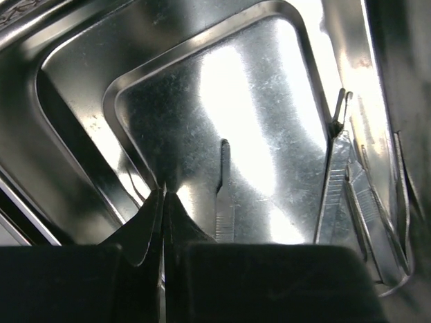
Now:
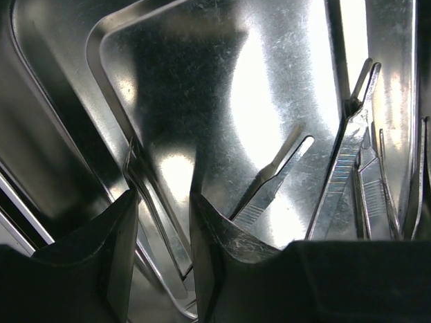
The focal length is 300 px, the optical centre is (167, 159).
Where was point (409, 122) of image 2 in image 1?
[385, 137]
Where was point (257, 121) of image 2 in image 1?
[256, 150]
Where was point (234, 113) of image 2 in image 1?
[236, 145]
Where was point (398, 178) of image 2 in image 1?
[385, 184]
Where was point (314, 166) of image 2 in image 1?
[311, 183]
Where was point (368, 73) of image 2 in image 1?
[343, 101]
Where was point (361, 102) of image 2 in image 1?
[342, 124]
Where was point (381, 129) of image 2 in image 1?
[362, 145]
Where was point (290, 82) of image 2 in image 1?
[281, 115]
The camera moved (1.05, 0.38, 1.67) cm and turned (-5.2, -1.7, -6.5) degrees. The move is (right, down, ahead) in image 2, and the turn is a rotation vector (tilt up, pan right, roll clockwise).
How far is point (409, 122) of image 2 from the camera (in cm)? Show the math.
Match in image 1: (385, 137)
Lens distortion: small
Corrected for the turn = (385, 137) rotated by (5.2, 1.7, 6.5) degrees = (403, 135)
Shift in y = 135 − 122 = 13 px
Pixels from centre = 135 − 159 = -24 px
Depth = (focal length × move down − pixels from centre × move ahead) ÷ shift = (300 × 0.38 − (-24) × 1.67) ÷ 13 = (114 − (-40.08)) ÷ 13 = 154.08 ÷ 13 = 11.9 cm
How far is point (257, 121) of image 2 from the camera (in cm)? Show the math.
Match in image 1: (256, 150)
Lens distortion: small
Corrected for the turn = (256, 150) rotated by (5.2, 1.7, 6.5) degrees = (268, 133)
Shift in y = 133 − 121 = 12 px
Pixels from centre = 133 − 159 = -26 px
Depth = (focal length × move down − pixels from centre × move ahead) ÷ shift = (300 × 0.38 − (-26) × 1.67) ÷ 12 = (114 − (-43.42)) ÷ 12 = 157.42 ÷ 12 = 13.1 cm
